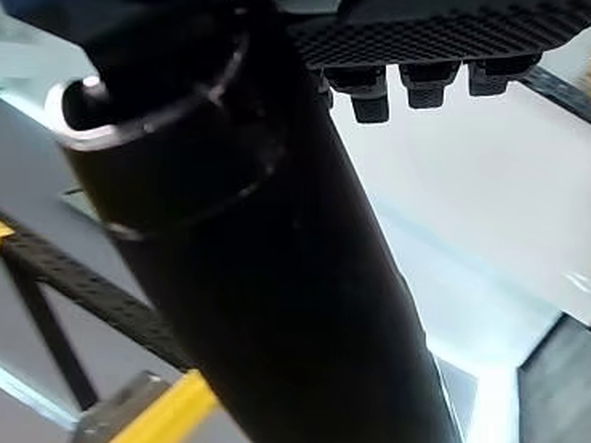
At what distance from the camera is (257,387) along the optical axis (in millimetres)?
62

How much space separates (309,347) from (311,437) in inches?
0.60

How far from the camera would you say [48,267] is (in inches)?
28.43

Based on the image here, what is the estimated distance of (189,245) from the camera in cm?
5.3

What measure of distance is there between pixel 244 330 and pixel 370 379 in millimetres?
18

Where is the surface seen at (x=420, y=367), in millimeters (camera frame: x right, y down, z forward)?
(17, 21, 66)

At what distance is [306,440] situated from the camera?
65 mm

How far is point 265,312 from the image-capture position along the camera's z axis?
0.06 meters

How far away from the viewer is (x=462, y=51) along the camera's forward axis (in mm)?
69

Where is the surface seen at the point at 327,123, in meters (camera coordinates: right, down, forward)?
(0.004, -0.011, 0.055)

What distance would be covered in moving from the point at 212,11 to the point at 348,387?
45mm

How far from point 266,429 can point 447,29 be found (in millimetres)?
58

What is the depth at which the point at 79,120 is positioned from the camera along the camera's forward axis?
55mm

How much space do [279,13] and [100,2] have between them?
0.055ft

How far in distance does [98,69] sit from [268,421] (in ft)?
0.15

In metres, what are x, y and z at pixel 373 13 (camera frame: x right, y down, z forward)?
(0.009, -0.024, 0.056)

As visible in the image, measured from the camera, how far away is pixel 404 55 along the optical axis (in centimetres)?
7.1

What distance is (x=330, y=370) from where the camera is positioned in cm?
5.9
